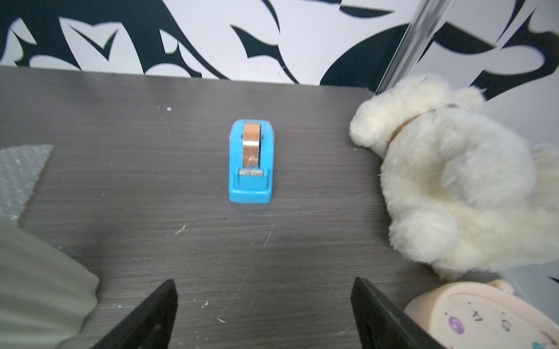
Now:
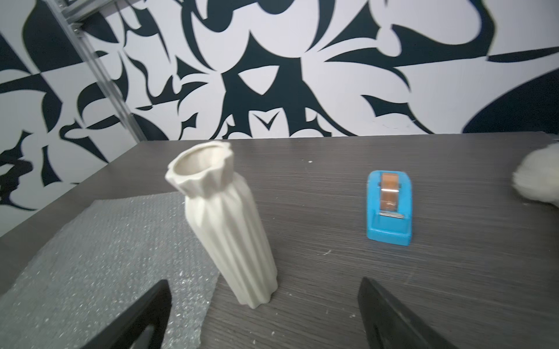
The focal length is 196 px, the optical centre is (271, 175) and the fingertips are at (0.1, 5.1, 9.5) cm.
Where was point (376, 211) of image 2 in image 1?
[236, 170]
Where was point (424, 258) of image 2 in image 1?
[283, 213]
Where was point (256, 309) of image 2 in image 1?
out of view
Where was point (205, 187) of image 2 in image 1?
out of view
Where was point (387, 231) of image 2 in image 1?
[248, 191]
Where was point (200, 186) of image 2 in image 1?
out of view
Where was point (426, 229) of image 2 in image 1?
[286, 182]
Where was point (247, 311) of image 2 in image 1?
out of view
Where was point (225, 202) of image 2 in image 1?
out of view
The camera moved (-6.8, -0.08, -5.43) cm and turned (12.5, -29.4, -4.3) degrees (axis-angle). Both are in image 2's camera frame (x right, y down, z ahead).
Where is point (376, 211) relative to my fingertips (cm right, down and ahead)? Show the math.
In image 1: (236, 170)
Lens distortion: small
Corrected for the turn = (236, 170) rotated by (-12.5, 29.4, 4.3) degrees = (339, 216)
Shift in x = 339 - 376 = -37 px
Pixels from centre = 339 - 271 = 68 px
Depth = (focal length * move right - pixels from centre * move ahead) / shift = (196 * (-6.8) - 68 * (-5.43)) / (-37) = (-1332.8 - (-369.24)) / (-37) = -963.56 / (-37) = 26.0 cm
Right of the camera ≈ 14.0 cm
Down from the camera ≈ 4.4 cm
Offset = (right, down, depth) - fingertips = (14.0, 4.4, 26.0) - (0.1, 5.1, 9.5) = (13.9, -0.7, 16.5) cm
Between the fingers? no
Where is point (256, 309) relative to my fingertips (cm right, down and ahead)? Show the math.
In image 1: out of view, so can't triangulate
Estimated depth ≈ 23.4 cm
Right of the camera ≈ -1.8 cm
Down from the camera ≈ 15.0 cm
Offset = (right, down, depth) - fingertips = (-1.8, 15.0, 23.4) - (0.1, 5.1, 9.5) = (-1.9, 9.9, 13.9) cm
Between the fingers? no
